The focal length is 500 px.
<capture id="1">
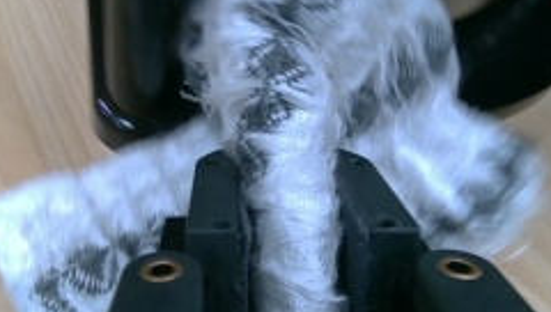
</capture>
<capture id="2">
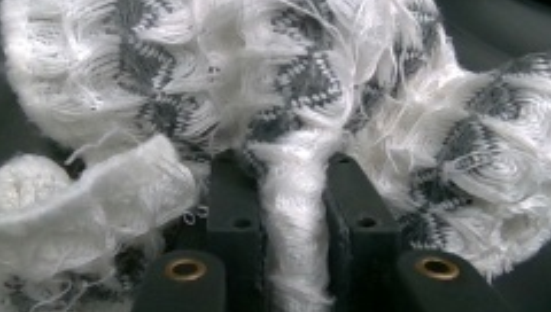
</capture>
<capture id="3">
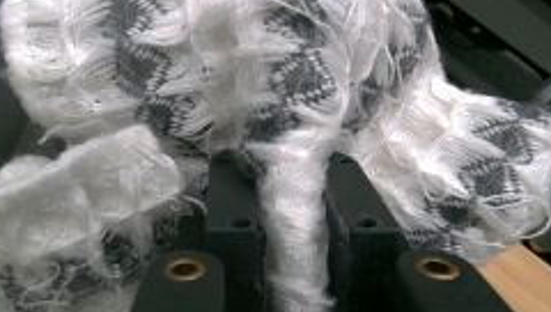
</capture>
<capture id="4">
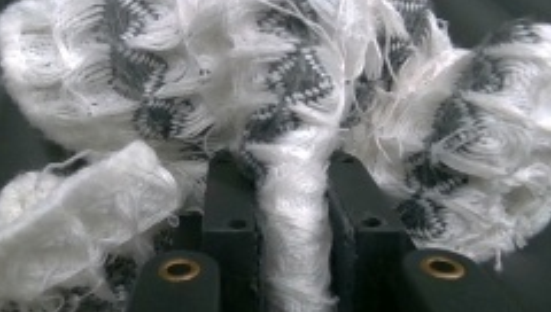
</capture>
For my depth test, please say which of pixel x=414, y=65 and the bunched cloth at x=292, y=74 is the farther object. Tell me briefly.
Probably pixel x=414, y=65.
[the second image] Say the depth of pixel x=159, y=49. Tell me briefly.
Close to 9.7 cm.
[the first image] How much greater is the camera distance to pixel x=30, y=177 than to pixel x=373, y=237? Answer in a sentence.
Pixel x=30, y=177 is 5.1 cm farther back.
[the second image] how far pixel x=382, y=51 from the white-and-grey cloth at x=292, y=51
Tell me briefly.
approx 2.4 cm
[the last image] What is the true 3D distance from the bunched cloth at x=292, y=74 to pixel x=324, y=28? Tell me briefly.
Somewhere around 1.0 cm.
